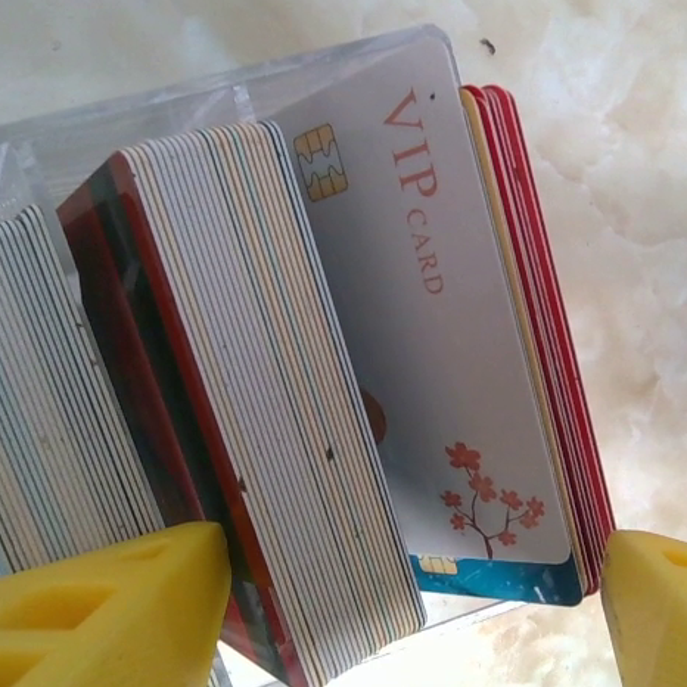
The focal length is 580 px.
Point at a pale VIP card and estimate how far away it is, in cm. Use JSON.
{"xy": [381, 140], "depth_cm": 8.9}
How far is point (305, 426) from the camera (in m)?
0.083
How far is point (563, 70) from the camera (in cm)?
17.2
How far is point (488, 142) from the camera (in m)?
0.084
